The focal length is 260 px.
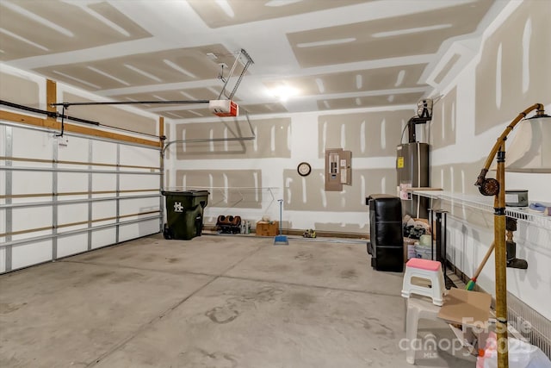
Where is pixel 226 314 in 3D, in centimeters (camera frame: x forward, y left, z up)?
(251, 47, -127)

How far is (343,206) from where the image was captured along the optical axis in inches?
231

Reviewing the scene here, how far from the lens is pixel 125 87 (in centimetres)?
454

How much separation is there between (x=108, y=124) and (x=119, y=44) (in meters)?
2.59

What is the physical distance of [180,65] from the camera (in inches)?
143

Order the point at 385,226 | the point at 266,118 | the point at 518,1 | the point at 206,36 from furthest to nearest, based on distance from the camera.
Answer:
1. the point at 266,118
2. the point at 385,226
3. the point at 206,36
4. the point at 518,1

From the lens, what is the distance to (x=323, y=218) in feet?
19.7

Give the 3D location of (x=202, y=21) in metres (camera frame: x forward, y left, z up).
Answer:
(2.60, 0.73, 1.64)

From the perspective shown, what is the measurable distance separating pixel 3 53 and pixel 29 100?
0.75m

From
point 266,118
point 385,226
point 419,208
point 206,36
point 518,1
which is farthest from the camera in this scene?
point 266,118

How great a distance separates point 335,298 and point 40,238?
14.8 ft

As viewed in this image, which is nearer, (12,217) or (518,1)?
(518,1)

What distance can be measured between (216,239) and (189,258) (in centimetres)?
145

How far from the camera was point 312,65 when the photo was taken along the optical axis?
11.8ft

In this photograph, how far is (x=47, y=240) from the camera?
4148 mm

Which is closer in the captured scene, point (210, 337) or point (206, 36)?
point (210, 337)

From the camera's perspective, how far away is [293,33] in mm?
2795

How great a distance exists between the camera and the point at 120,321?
2.40 meters

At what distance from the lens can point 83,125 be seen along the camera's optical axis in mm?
4691

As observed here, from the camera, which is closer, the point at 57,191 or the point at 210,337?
the point at 210,337

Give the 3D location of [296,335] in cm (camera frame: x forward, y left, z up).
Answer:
(217, -18, -128)

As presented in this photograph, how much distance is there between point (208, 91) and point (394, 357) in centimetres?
464

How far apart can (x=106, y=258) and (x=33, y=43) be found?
3.17 meters
